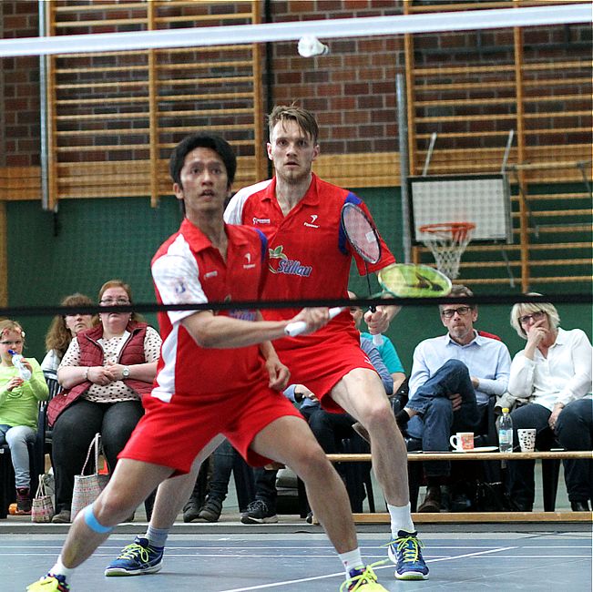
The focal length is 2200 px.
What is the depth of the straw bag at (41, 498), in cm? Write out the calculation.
Edge pixels: (45, 474), (41, 523)
Actual span: about 29.5 cm
Span in the image = sqrt((45 - 41)^2 + (523 - 474)^2) = 49 px
Distance = focal length * actual span / span in the image = 2200 * 29.5 / 49 = 1324.5 cm
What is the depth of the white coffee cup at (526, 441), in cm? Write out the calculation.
Edge pixels: (526, 428), (526, 452)
Actual span: about 13.5 cm
Span in the image = 452 - 428 = 24 px
Distance = focal length * actual span / span in the image = 2200 * 13.5 / 24 = 1237.5 cm
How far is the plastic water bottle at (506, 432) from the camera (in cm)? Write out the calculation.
Edge pixels: (505, 407), (505, 452)
Actual span: about 25.4 cm
Span in the image = 452 - 407 = 45 px
Distance = focal length * actual span / span in the image = 2200 * 25.4 / 45 = 1241.8 cm
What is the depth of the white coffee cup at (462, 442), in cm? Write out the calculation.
Edge pixels: (449, 442), (474, 442)
Actual span: about 13.7 cm
Span in the image = 474 - 449 = 25 px
Distance = focal length * actual span / span in the image = 2200 * 13.7 / 25 = 1205.6 cm
